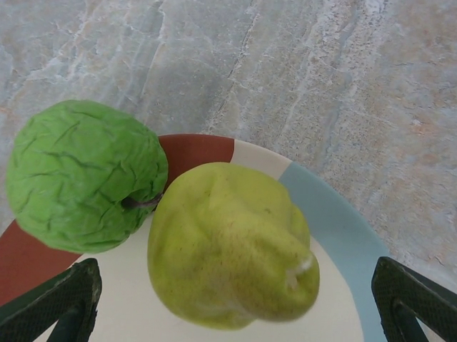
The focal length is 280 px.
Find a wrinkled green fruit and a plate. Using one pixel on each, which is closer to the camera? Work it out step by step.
Wrinkled green fruit: at (86, 175), depth: about 10.5 cm
Plate: at (335, 214), depth: about 15.4 cm
Compare the depths: 10.5 < 15.4
Closer to the camera: wrinkled green fruit
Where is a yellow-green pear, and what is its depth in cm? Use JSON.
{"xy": [228, 246], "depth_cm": 7.7}
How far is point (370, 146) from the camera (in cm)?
16.7
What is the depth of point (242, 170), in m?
0.116
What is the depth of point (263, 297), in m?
0.071
